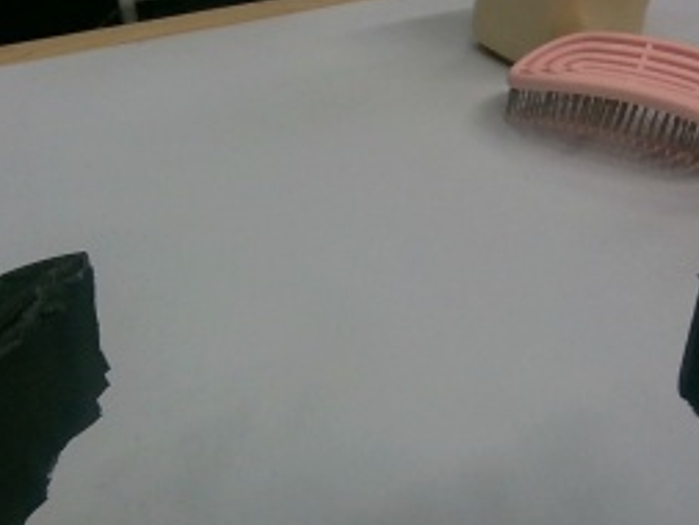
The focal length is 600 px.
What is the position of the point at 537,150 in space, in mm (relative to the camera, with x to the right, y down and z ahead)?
(93, -55, 298)

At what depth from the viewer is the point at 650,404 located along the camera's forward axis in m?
0.186

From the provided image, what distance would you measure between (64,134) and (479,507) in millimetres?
271

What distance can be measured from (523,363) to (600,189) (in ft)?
0.377

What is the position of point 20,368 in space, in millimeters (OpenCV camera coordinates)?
(-39, 13, 69)

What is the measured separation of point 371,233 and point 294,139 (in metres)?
0.085

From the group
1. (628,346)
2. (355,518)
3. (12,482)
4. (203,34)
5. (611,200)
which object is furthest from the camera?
(203,34)

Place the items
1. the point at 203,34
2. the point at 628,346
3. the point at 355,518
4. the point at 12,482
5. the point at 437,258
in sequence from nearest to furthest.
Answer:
the point at 12,482 → the point at 355,518 → the point at 628,346 → the point at 437,258 → the point at 203,34

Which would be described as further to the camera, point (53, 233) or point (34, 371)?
point (53, 233)

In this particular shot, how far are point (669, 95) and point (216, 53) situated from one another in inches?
10.47

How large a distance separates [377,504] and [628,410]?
0.083m

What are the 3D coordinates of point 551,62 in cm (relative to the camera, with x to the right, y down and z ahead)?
(10.2, -10.2, 30.5)

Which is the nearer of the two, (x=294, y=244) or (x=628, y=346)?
(x=628, y=346)

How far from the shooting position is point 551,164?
28.8 cm

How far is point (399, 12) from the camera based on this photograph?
1.471 feet

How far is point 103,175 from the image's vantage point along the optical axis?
28.0 cm

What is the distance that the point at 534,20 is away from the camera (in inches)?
13.27

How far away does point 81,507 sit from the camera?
0.159m

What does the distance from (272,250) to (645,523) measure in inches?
6.06

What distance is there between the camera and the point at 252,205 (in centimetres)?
26.2

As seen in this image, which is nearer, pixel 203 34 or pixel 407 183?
pixel 407 183

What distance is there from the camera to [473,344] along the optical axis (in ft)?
0.669

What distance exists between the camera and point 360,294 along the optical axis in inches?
8.70
